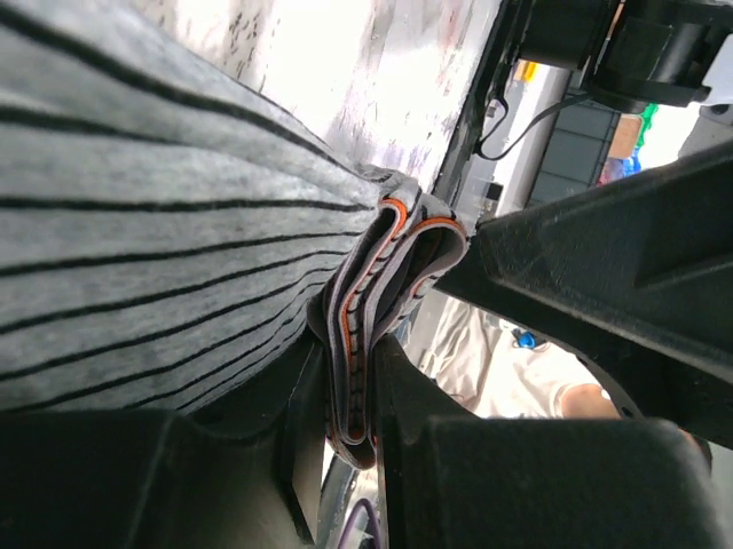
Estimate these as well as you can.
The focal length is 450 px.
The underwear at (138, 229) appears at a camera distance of 53 millimetres.
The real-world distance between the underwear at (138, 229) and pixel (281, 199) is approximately 24 millimetres.
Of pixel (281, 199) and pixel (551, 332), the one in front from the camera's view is pixel (281, 199).
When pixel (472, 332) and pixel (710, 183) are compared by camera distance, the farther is pixel (472, 332).
